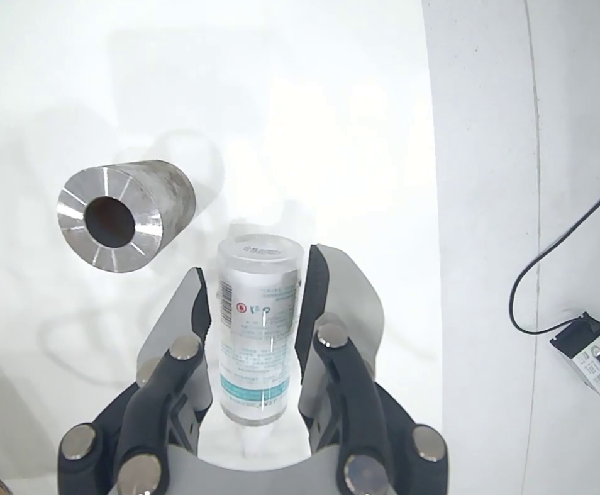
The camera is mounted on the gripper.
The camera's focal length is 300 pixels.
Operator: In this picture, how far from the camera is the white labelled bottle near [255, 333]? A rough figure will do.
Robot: It's about 11 cm away.
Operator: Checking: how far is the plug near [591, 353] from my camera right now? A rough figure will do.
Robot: About 87 cm.
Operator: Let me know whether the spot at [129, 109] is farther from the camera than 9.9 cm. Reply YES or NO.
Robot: YES
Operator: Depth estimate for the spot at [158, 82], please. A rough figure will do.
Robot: About 13 cm.
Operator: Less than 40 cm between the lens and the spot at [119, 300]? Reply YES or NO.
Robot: YES
